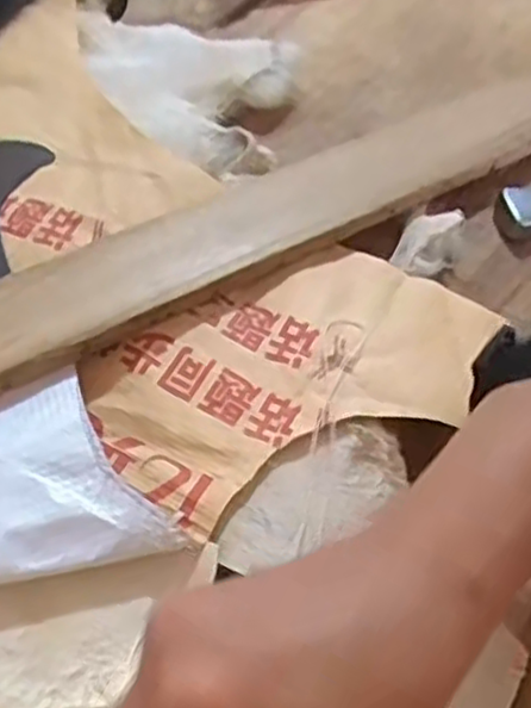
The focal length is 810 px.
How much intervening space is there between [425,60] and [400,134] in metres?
0.094

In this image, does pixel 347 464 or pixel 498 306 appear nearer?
pixel 347 464

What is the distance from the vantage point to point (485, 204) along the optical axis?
1.420 ft

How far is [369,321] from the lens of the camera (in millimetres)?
357

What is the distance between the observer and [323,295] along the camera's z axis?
0.360m

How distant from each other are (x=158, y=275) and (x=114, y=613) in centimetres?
14.1

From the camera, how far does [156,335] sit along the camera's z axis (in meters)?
0.344

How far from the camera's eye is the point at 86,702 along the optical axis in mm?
257

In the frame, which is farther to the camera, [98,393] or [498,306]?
[498,306]

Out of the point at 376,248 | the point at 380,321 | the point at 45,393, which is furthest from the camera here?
the point at 376,248

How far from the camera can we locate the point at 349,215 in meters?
0.383

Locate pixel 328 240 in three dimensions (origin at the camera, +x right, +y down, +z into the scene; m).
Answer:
(0.028, -0.051, 0.378)

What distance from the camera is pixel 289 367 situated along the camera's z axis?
341 millimetres

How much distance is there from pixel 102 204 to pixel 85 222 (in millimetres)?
14

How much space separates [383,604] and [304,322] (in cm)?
17.2

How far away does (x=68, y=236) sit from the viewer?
1.217 feet

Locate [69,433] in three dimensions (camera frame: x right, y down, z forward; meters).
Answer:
(-0.073, 0.029, 0.295)

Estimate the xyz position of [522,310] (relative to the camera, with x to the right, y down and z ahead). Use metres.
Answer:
(0.117, -0.019, 0.390)

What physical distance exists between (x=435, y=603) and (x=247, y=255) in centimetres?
19.9

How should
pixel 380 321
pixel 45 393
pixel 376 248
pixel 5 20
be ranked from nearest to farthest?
pixel 45 393, pixel 380 321, pixel 376 248, pixel 5 20

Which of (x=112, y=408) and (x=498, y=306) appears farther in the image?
(x=498, y=306)

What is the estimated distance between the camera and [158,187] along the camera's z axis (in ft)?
1.271
